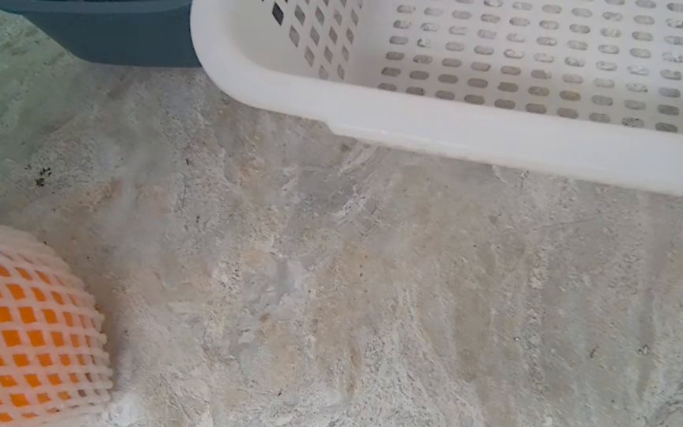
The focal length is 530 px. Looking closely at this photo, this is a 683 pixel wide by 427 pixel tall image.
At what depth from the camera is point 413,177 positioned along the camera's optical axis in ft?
0.92

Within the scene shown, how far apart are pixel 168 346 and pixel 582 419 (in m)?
0.20

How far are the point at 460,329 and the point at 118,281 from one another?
0.599 feet

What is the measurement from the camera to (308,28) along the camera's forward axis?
0.25 m

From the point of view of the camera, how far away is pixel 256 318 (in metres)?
0.28

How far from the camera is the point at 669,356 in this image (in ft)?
0.74

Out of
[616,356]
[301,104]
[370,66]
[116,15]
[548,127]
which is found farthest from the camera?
[370,66]

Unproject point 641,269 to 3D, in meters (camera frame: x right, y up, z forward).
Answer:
(0.143, -0.025, 0.239)

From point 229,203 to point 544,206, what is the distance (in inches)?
6.55

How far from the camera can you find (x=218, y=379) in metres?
0.27

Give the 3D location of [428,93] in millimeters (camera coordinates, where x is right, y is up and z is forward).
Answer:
(48, 59, 284)

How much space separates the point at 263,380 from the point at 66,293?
10.0cm

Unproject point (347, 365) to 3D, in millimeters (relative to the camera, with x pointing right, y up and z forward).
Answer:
(4, -69, 258)

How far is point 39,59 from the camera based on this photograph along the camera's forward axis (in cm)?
35.7

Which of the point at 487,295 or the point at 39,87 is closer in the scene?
the point at 487,295

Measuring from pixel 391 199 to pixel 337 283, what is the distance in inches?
1.93

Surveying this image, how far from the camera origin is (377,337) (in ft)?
0.85

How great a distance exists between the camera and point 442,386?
24.5cm

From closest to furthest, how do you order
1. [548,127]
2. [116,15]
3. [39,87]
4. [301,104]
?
[548,127]
[301,104]
[116,15]
[39,87]

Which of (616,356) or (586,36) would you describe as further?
(586,36)

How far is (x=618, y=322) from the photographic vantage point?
0.23 meters

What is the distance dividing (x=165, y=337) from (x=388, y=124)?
0.17 metres

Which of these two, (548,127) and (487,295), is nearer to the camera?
(548,127)
